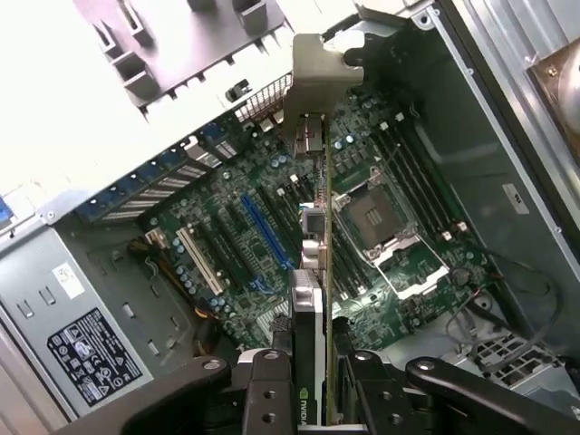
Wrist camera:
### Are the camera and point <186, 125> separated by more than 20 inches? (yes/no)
No.

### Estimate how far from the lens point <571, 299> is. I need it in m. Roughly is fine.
About 0.31 metres.

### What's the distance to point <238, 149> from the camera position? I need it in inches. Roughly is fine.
About 15 inches.

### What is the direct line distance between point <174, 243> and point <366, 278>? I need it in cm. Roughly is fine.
About 22 centimetres.

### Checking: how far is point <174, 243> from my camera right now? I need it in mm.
About 411 millimetres.

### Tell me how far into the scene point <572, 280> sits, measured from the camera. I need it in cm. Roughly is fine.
About 29 centimetres.

